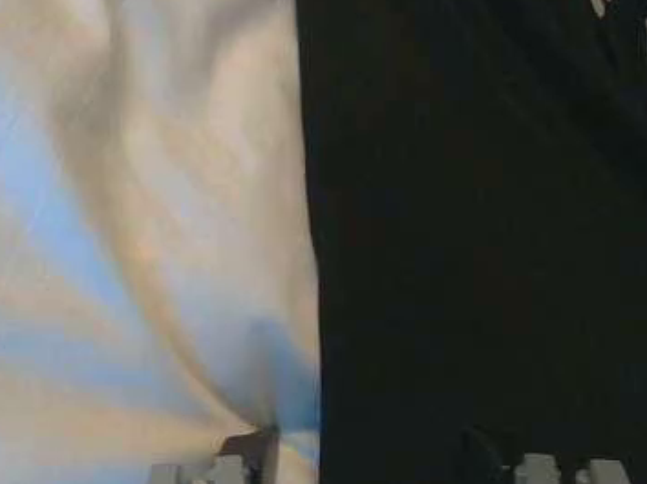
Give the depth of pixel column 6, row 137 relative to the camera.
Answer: Approximately 177 millimetres
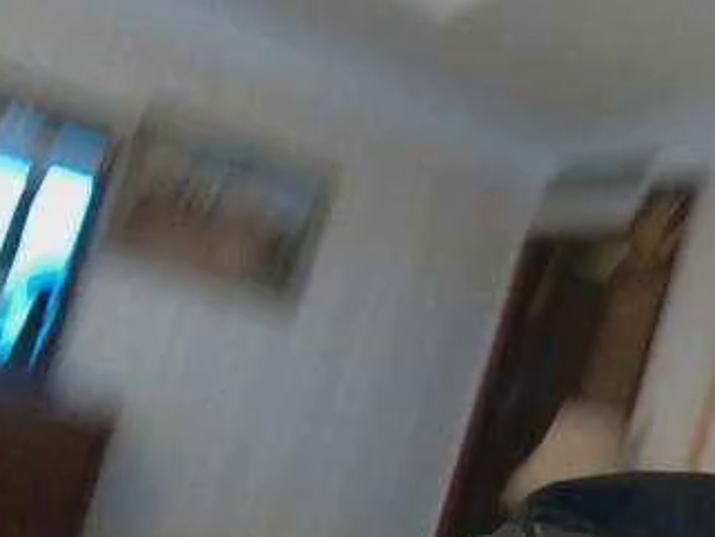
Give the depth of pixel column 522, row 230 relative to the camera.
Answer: Approximately 4074 millimetres
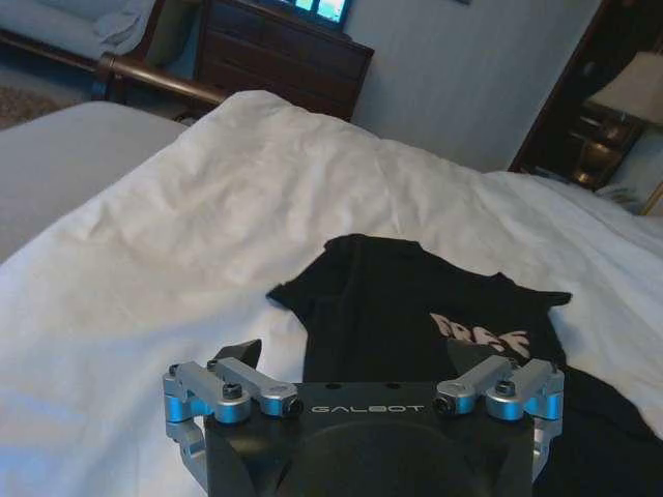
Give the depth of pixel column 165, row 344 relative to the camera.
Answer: Approximately 367 millimetres
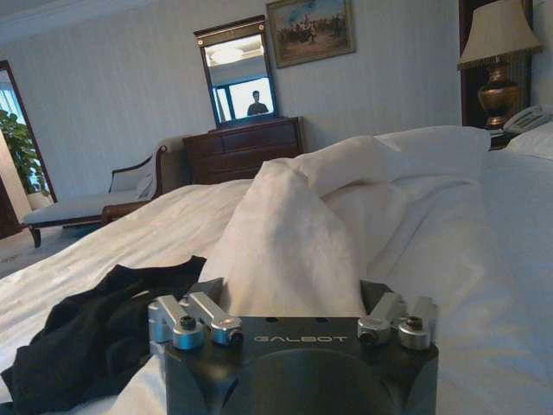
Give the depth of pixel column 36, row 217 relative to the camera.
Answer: Approximately 3561 millimetres
